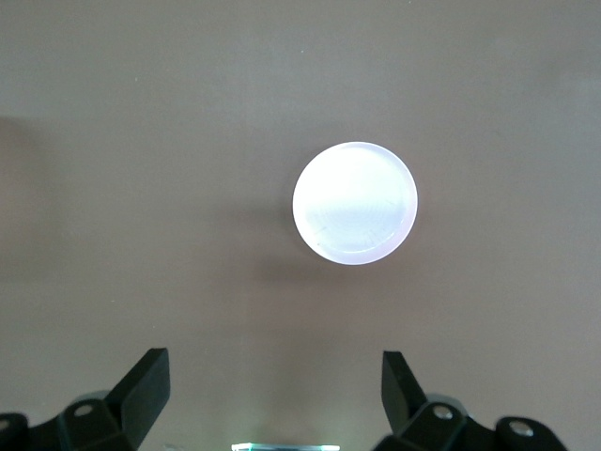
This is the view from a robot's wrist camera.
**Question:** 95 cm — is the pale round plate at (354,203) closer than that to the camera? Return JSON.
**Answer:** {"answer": true}

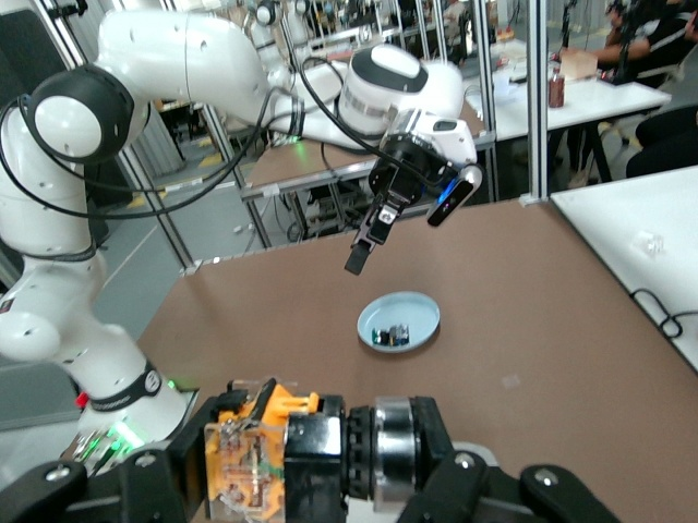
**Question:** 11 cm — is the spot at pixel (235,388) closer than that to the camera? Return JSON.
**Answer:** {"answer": false}

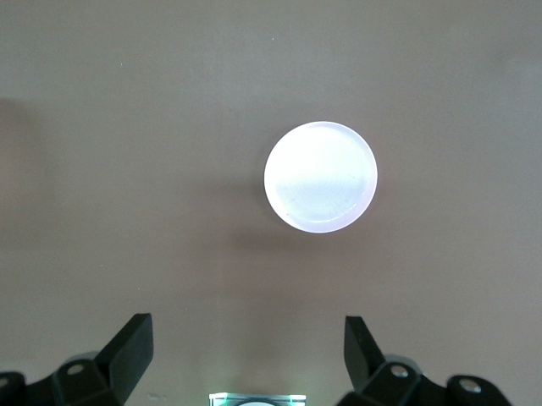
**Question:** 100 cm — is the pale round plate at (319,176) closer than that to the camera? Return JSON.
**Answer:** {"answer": true}

